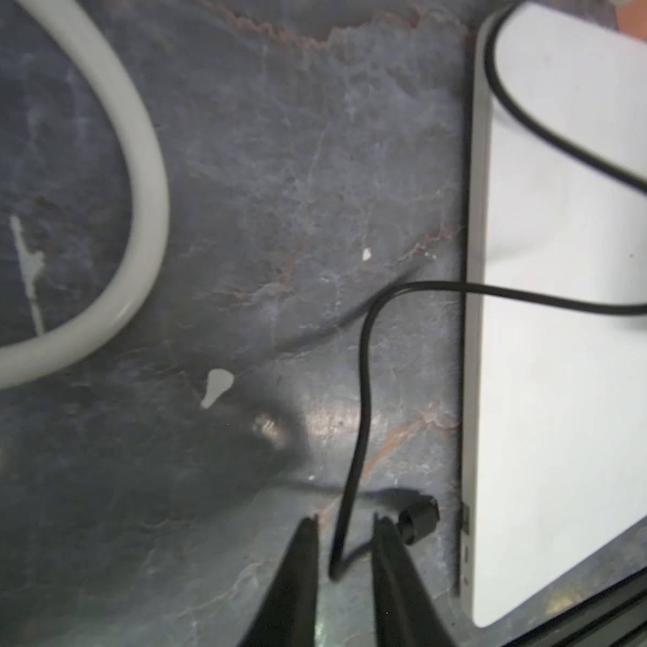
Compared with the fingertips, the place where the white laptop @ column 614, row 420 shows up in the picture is higher.
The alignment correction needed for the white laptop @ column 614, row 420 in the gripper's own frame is 5.1 in right and 1.0 in down.
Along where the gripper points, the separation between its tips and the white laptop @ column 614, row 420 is 2.8 in.
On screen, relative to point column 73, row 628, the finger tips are higher.
